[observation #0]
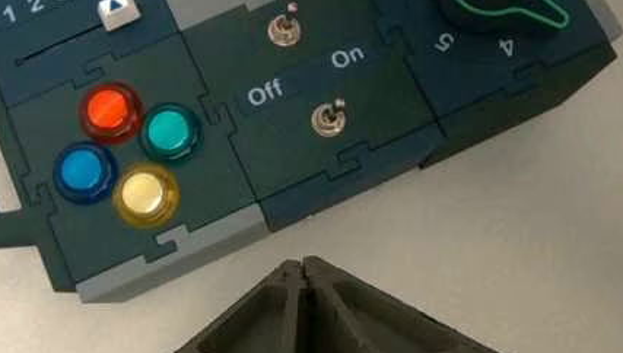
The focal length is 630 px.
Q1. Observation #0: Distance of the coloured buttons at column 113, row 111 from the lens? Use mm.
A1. Roughly 314 millimetres

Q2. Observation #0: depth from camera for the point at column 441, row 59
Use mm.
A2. Roughly 333 millimetres

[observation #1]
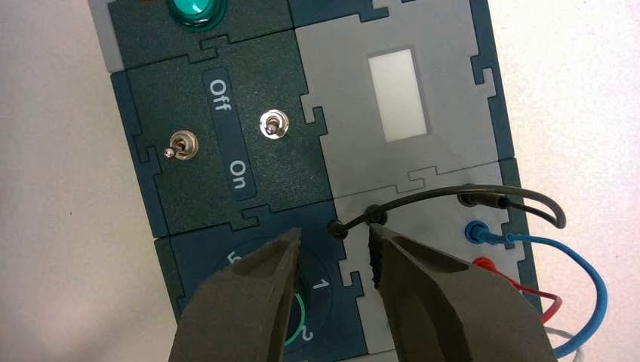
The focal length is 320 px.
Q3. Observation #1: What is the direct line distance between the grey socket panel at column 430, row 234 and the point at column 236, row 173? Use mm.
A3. Roughly 120 millimetres

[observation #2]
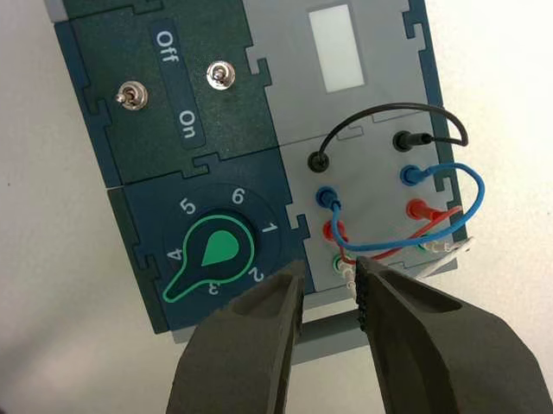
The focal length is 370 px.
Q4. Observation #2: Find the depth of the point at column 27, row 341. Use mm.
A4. Roughly 347 millimetres

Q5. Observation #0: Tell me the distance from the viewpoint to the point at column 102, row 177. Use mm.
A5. Roughly 309 millimetres

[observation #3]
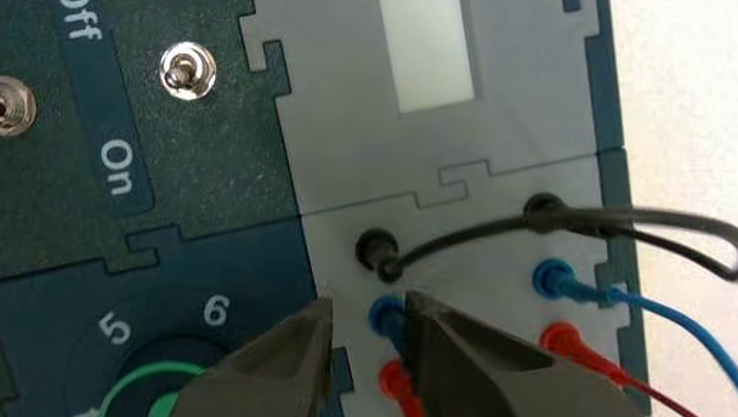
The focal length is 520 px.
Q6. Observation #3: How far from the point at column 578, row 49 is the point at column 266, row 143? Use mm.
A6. Roughly 103 millimetres

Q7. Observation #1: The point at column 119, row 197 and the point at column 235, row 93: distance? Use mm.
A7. Roughly 169 millimetres

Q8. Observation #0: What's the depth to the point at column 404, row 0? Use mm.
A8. Roughly 339 millimetres

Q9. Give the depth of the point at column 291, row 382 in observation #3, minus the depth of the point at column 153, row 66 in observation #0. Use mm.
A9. -242 millimetres

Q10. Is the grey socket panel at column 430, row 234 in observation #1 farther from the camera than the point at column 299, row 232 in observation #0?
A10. No

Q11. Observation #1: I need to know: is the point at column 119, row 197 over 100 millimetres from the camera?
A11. Yes

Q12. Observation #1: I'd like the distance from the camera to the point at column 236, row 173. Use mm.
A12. Roughly 187 millimetres

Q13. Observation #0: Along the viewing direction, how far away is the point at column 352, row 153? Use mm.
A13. Roughly 323 millimetres

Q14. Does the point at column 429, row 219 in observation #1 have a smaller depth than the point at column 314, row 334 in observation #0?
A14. No

